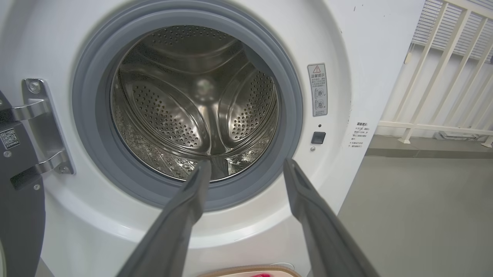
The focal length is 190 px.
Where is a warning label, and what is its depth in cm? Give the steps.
Location: (316, 68)
Edge pixels: (316, 64), (321, 115)
Apparent size = √((321 − 316)² + (115 − 64)²) = 51 px
True size ≈ 8.0 cm
Depth = focal length × true size ÷ apparent size = 190 × 8.0 ÷ 51 = 29.8 cm
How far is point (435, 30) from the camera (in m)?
1.137
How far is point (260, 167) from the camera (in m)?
0.362
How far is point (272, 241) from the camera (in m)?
0.396
